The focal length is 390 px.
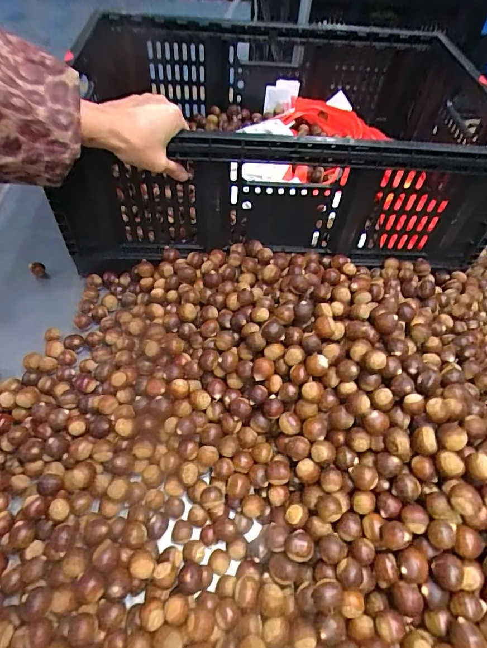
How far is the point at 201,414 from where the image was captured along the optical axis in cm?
43.2

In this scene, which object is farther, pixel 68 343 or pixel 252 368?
pixel 68 343

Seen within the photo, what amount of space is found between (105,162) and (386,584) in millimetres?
484

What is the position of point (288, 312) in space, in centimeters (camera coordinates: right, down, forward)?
(5.0, -1.3, 43.3)

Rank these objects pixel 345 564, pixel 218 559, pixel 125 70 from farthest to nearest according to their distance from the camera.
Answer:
1. pixel 125 70
2. pixel 218 559
3. pixel 345 564

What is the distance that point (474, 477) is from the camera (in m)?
0.332

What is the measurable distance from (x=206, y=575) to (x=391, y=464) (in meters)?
0.198

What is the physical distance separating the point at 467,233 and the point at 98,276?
0.523 metres

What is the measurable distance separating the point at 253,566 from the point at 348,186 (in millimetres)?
432

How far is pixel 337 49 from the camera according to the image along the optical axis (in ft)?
2.014

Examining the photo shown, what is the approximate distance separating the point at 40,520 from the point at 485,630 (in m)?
0.388

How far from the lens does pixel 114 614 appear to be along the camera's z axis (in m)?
0.332

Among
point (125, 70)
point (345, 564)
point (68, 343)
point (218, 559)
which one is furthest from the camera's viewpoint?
point (125, 70)

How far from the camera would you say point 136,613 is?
1.118 ft

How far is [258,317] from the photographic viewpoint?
1.482 ft

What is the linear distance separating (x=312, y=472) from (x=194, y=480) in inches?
4.63

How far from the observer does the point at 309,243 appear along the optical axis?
56.7 centimetres

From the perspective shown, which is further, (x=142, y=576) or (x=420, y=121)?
(x=420, y=121)

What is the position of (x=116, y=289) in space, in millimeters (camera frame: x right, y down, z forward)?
(-176, -48, 542)

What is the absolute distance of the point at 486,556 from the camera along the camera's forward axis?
1.035ft

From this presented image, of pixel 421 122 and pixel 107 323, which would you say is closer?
pixel 107 323

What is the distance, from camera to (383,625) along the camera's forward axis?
30.3cm

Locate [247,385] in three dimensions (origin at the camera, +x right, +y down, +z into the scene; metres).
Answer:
(0.005, 0.070, 0.442)
